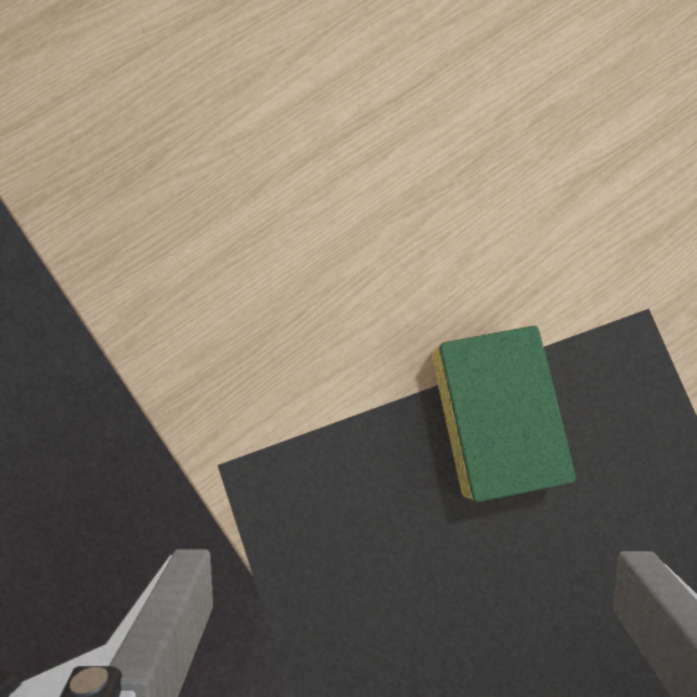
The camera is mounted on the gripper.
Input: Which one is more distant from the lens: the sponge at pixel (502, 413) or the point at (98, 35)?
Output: The point at (98, 35)
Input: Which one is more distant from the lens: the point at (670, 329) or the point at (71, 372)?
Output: The point at (71, 372)
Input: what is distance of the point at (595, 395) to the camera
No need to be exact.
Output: 415 mm
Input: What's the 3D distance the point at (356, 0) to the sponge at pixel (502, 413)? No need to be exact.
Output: 343 mm
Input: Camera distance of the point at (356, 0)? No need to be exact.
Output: 458 mm
